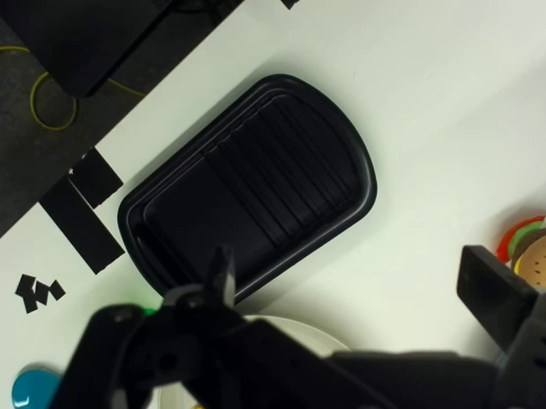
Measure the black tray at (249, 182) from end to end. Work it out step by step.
True size ≈ 25.4 cm
Opposite edges: (147, 281), (347, 119)
Apparent size = sqrt((347 - 147)^2 + (281 - 119)^2) = 257 px
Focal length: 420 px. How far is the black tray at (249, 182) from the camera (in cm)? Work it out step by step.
Depth = focal length * true size / apparent size = 420 * 25.4 / 257 = 41.5 cm
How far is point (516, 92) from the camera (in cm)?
35.2
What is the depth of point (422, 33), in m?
0.356
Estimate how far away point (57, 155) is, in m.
1.357
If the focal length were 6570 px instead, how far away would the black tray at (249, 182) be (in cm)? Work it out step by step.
Depth = focal length * true size / apparent size = 6570 * 25.4 / 257 = 649.3 cm
